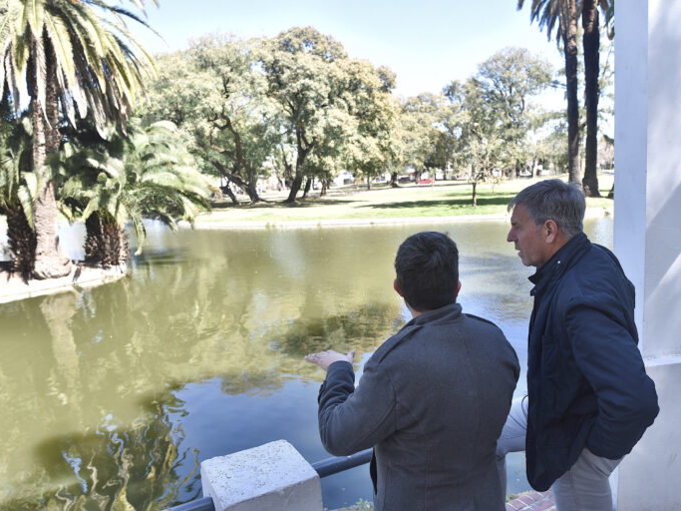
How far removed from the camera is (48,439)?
6123mm

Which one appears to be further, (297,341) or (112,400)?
(297,341)

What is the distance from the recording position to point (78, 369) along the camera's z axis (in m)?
8.23

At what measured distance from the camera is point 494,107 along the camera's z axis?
50033mm

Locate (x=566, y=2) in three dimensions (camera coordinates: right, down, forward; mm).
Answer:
(11665, -13029, 27467)

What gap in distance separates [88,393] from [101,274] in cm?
898

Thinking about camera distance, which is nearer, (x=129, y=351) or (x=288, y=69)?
(x=129, y=351)

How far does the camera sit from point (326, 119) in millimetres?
35838

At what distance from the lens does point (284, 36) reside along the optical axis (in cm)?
3972

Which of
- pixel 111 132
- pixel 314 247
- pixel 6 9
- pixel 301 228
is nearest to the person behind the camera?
pixel 6 9

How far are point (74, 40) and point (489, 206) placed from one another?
23.6 metres

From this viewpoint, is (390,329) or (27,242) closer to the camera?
(390,329)

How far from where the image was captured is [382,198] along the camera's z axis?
144 feet

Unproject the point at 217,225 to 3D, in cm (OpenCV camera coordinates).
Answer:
(-685, -170, 2964)

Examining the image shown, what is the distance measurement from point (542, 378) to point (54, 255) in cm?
1516

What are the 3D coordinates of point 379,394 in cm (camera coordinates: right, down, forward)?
(11, 40, 152)

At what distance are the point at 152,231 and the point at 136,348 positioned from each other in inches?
873

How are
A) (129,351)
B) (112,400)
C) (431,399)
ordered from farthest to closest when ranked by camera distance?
1. (129,351)
2. (112,400)
3. (431,399)

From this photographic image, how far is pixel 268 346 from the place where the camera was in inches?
352

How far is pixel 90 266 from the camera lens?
16.0 metres

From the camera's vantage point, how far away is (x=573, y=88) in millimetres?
29225

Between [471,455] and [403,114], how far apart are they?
53529mm

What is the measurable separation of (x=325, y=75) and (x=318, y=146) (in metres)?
4.86
